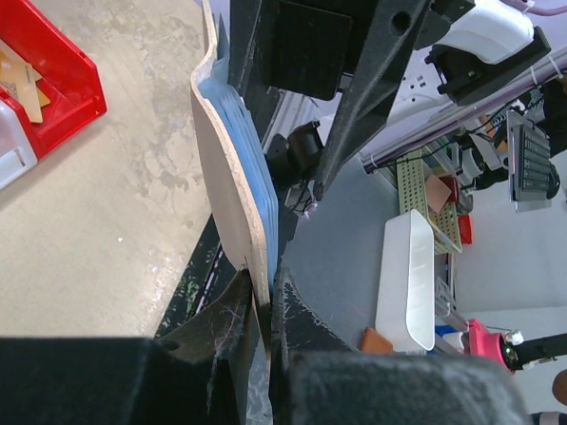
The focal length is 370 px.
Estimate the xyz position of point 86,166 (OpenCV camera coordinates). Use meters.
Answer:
(-0.255, -0.059, 0.477)

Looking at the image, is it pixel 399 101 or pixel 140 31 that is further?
pixel 140 31

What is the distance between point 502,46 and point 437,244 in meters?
0.66

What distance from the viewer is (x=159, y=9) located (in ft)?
2.20

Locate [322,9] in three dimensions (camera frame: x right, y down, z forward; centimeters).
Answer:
(1.9, -9.9, 17.9)

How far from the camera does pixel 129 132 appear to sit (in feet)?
1.77

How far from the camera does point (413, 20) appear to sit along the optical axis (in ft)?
0.49

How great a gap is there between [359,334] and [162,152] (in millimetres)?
500

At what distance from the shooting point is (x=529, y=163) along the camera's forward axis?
0.72m

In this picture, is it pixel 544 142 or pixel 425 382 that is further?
pixel 544 142

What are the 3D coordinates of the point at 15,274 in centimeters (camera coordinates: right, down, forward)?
(-28.0, 6.5, 38.6)

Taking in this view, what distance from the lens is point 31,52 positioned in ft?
1.50

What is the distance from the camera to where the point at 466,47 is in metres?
0.40

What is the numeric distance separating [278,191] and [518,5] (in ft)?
1.46

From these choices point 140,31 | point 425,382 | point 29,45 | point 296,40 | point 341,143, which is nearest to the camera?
point 425,382

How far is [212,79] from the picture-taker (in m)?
0.15

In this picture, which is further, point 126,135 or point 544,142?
point 544,142

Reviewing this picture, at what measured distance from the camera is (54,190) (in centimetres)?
44.1

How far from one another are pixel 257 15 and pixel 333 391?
0.16 m

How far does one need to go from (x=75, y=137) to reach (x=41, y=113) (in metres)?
0.04

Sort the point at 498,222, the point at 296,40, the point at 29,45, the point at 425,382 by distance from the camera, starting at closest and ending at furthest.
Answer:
1. the point at 425,382
2. the point at 296,40
3. the point at 29,45
4. the point at 498,222

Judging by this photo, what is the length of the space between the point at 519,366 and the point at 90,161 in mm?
1078

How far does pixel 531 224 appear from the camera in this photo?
8.779ft
